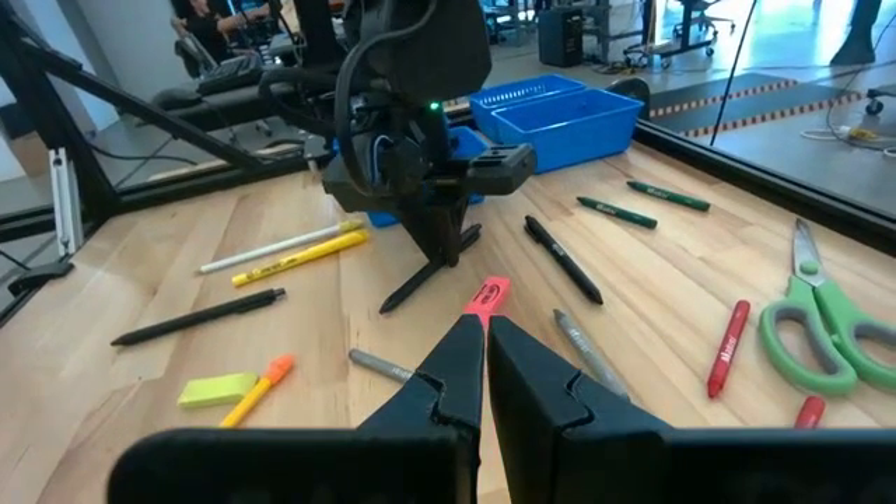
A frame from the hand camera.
1. Quick one: is the red crayon near <742, 308> leftward of the tool tip? Yes or no?
no
2. The black pen near <534, 226>, left or right of the fingertips, and how much?
7.1 centimeters to the right
3. How far forward until the jaws are level with the green-handled scissors?
16.2 centimeters
4. In the left-right direction, how far is the pink eraser from the fingers?
2.5 centimeters to the right
5. Project the fingertip-to-pink eraser vector onto the approach axis: how long is it?
21.1 centimeters
6. Side of the green-handled scissors with respect to the end effector: left or right?
right
